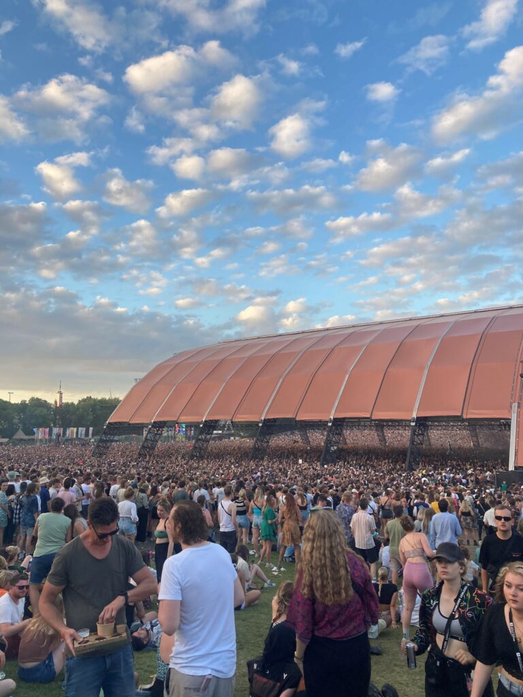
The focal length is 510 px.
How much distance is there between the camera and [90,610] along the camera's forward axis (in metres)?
3.66

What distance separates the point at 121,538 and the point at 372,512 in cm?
1013

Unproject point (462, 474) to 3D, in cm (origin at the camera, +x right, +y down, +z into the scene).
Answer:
(1096, 688, 2788)

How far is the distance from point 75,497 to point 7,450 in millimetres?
41225

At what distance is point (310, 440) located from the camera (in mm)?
52656

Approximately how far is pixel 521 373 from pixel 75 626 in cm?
3091

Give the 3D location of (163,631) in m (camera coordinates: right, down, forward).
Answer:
(-0.64, 1.84, 3.33)

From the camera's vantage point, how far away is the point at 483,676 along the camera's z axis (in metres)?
3.57

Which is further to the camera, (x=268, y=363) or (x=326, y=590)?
(x=268, y=363)

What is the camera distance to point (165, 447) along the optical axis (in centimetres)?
5362

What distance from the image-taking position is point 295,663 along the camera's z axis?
189 inches

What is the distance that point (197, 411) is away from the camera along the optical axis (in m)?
46.4

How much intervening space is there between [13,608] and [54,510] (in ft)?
4.58

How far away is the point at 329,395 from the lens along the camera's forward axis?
3922 centimetres

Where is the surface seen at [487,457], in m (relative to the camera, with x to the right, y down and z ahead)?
(16.75, 8.11, 37.97)

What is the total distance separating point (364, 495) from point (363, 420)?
23.8 m

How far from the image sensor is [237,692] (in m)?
6.19

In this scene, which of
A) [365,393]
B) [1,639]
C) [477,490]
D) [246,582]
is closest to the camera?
[1,639]

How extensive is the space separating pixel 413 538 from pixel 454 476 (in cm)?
2009

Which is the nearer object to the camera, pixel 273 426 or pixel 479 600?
pixel 479 600

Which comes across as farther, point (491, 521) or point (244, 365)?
point (244, 365)

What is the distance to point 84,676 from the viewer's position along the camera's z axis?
139 inches

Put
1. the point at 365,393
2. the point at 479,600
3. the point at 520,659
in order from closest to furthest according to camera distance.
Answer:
the point at 520,659 < the point at 479,600 < the point at 365,393
